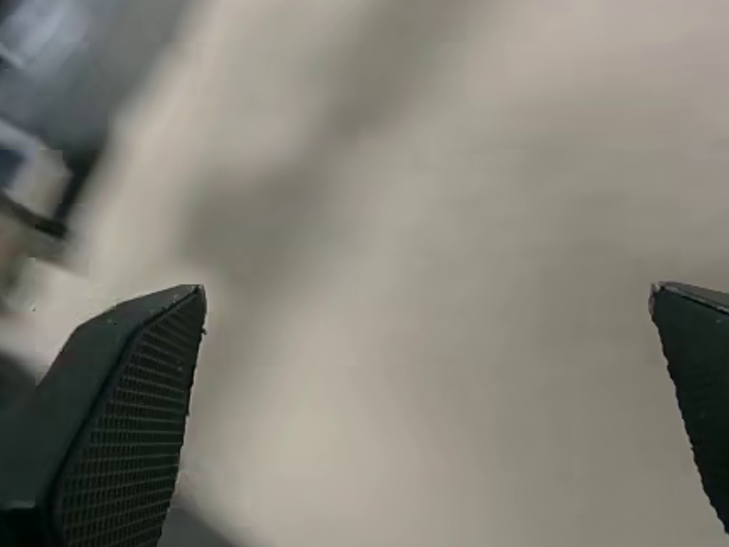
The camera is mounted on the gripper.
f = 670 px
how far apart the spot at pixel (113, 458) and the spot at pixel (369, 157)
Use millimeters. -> 219 mm
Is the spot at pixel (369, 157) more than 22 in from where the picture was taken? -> no
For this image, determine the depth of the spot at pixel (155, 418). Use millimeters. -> 81 mm
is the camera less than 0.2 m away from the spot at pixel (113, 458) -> yes
